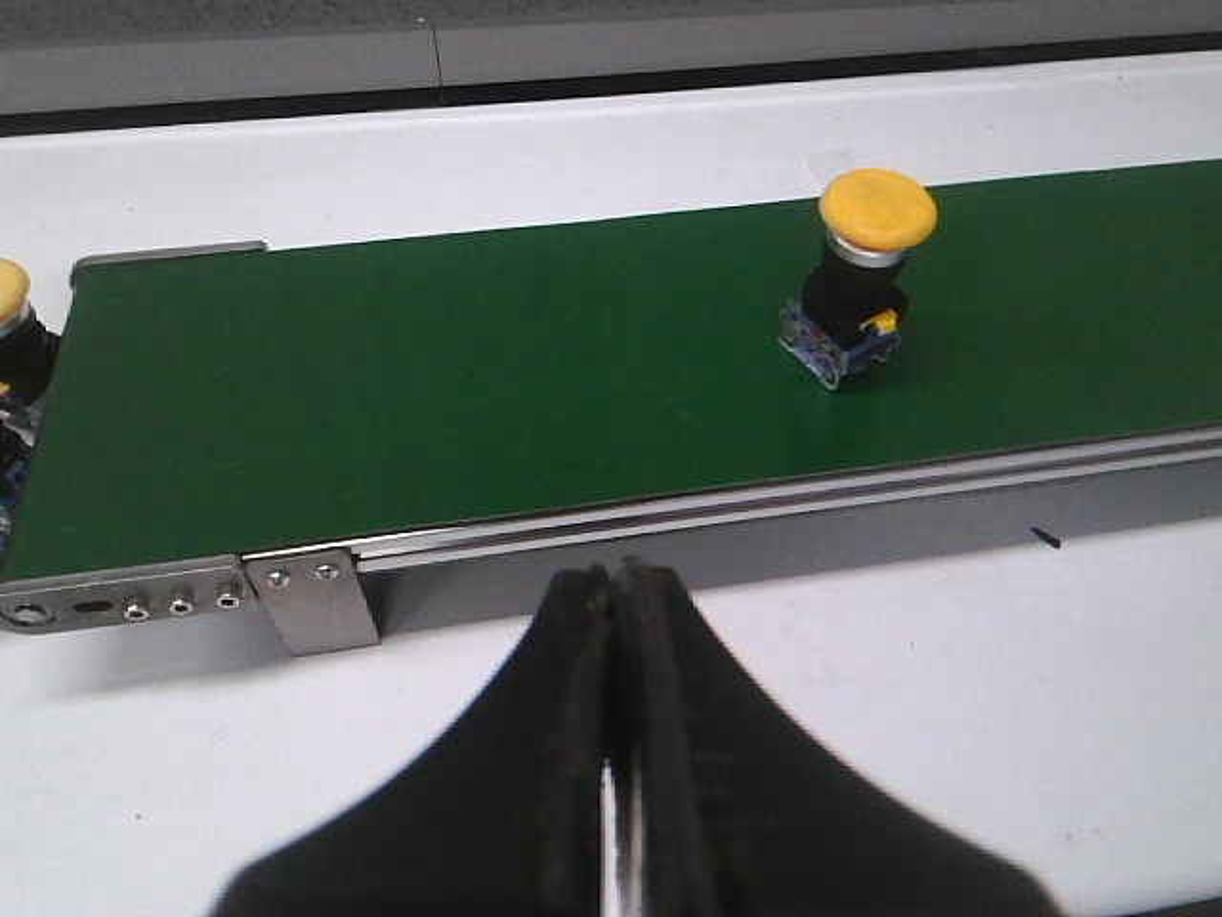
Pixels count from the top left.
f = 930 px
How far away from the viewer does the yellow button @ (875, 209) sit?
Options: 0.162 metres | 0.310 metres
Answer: 0.310 metres
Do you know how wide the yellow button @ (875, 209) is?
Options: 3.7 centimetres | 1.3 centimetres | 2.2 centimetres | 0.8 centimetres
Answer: 3.7 centimetres
